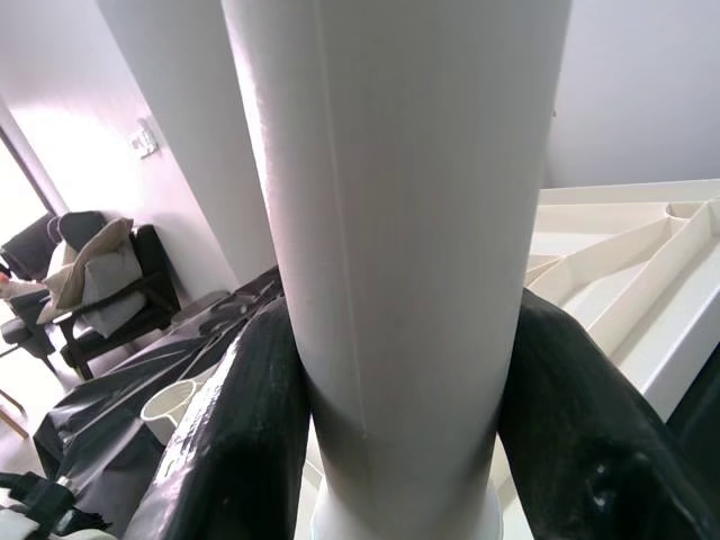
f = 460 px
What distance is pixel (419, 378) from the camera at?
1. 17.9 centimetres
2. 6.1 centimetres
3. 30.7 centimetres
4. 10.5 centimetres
2.

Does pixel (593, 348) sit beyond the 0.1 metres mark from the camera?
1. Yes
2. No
2.

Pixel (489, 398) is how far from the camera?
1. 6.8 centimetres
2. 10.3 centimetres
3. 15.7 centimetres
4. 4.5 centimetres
1.

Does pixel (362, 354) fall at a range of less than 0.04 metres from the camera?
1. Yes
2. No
2.

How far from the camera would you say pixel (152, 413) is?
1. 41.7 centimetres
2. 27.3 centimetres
1.

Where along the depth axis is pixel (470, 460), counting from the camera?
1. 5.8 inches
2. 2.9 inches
2.

